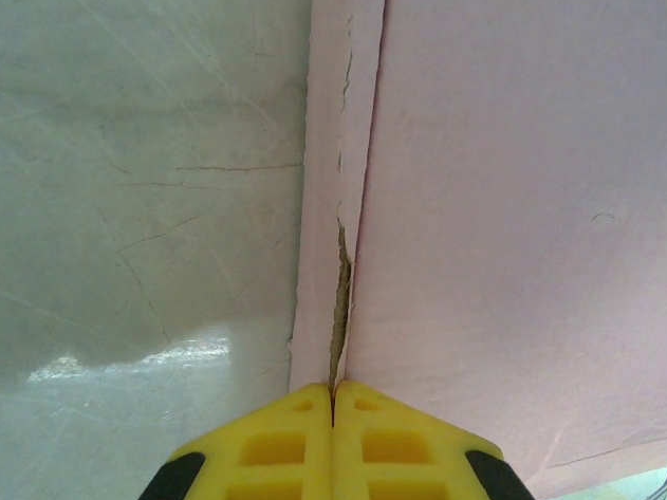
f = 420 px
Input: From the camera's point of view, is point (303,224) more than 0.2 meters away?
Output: nope
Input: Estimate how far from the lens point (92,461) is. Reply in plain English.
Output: Around 0.096 meters.
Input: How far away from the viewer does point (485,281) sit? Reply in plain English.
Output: 0.137 meters from the camera.
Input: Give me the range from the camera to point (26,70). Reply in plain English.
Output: Somewhere near 0.066 meters.
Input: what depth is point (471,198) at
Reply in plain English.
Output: Depth: 0.120 meters.
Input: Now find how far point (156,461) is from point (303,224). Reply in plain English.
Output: Close to 0.072 meters.
